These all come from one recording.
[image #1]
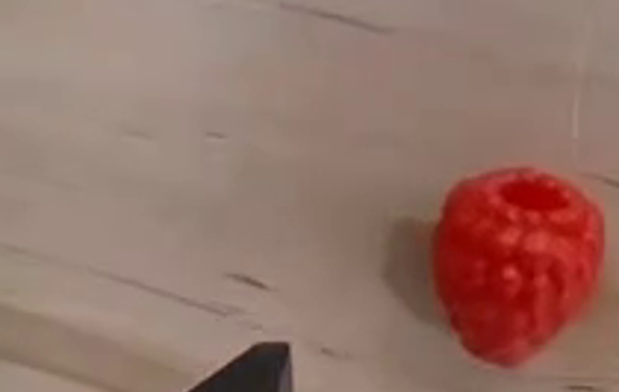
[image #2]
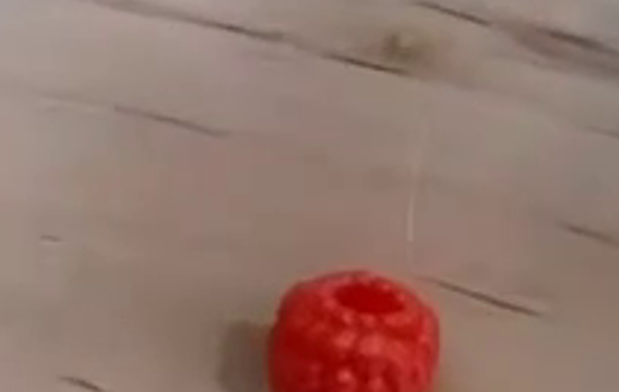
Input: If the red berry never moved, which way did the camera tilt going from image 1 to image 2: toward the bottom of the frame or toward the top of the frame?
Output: toward the top of the frame
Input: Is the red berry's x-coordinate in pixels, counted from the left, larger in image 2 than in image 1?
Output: no
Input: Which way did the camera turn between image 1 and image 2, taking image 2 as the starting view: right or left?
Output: left
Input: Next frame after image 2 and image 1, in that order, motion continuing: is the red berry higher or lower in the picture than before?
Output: higher
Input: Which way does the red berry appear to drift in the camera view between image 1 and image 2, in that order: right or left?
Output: left
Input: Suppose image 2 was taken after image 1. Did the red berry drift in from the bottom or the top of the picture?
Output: the top
